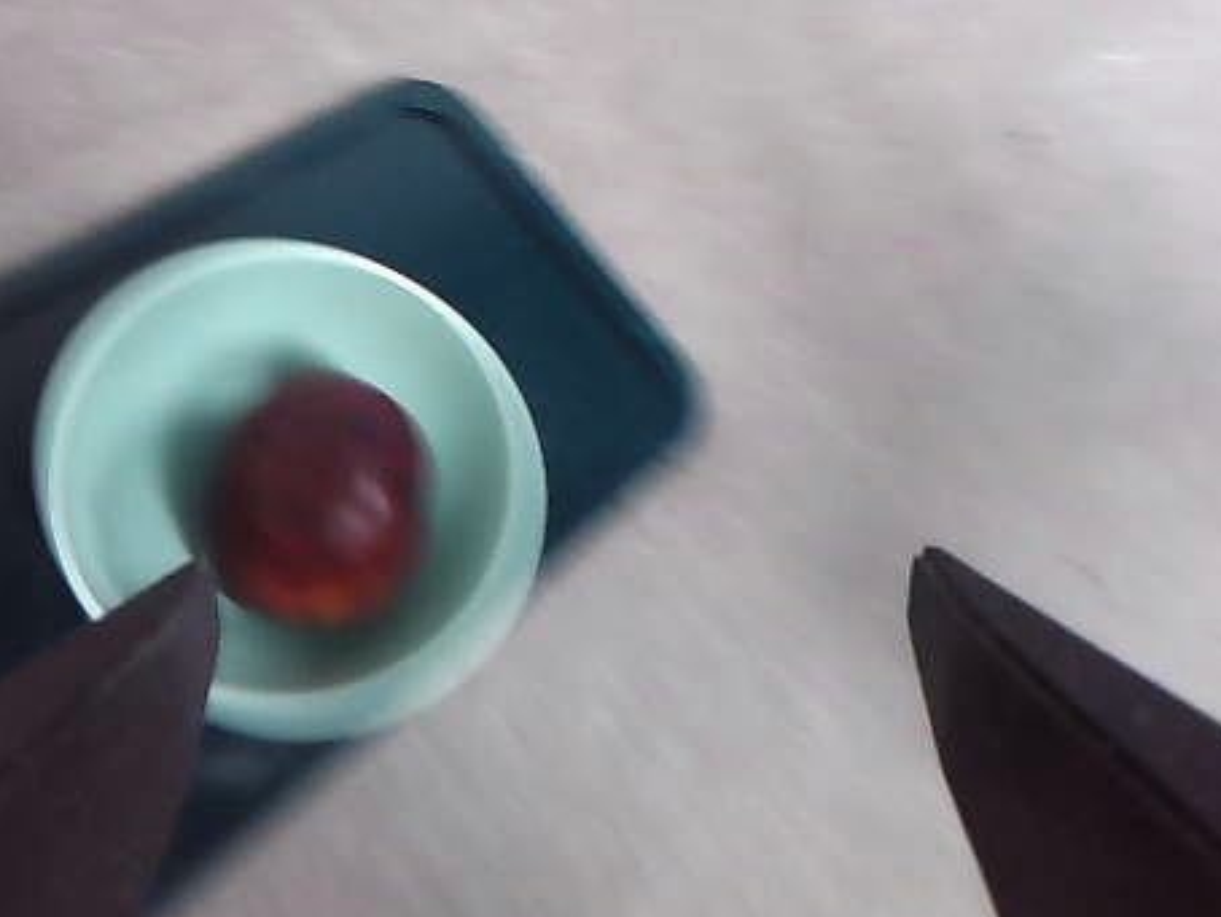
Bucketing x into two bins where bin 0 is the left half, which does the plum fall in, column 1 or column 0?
column 0
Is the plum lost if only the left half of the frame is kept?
no
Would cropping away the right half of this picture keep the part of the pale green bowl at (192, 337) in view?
yes
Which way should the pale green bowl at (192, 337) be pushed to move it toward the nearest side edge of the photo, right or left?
left
